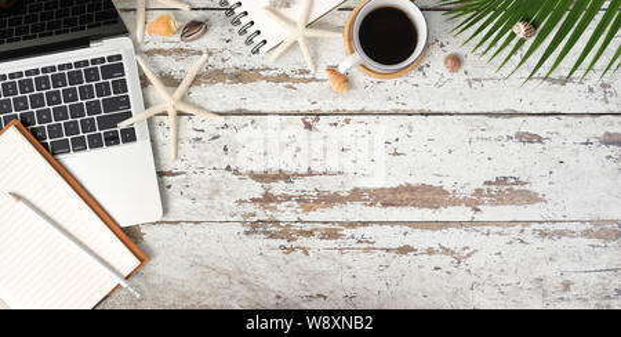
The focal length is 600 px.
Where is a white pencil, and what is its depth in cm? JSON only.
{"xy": [76, 243], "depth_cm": 66.9}
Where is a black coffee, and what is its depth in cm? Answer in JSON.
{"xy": [388, 36], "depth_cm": 63.7}
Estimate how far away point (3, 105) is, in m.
0.670
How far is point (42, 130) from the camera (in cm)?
67.0
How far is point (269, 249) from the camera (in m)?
0.697
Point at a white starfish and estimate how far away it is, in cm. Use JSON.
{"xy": [171, 101], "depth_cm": 66.7}
